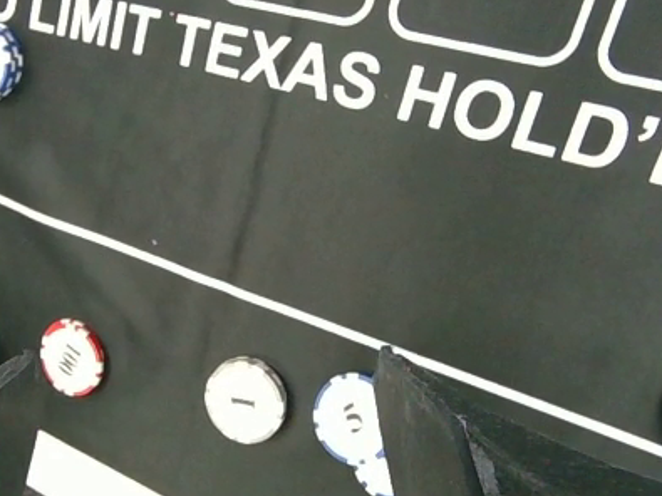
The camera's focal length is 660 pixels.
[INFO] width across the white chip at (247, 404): 40 millimeters
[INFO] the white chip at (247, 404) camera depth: 308 millimeters
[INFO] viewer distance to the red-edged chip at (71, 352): 353 millimeters
